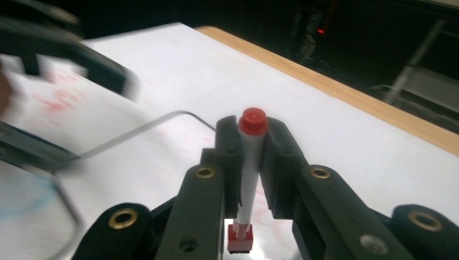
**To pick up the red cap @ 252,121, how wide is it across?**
1.0 centimetres

